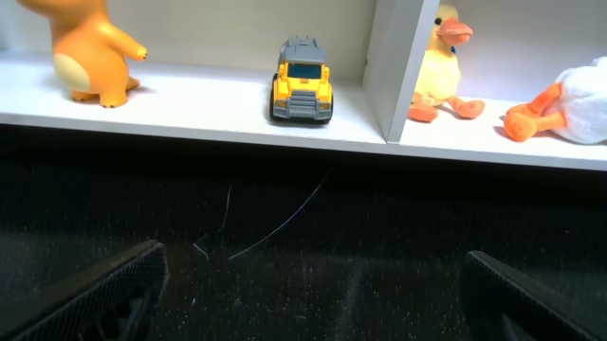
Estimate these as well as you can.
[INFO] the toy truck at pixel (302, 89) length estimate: 82 mm
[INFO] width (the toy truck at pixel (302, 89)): 55 mm
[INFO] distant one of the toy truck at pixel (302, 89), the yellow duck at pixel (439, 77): the yellow duck
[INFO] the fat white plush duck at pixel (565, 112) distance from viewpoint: 309 mm
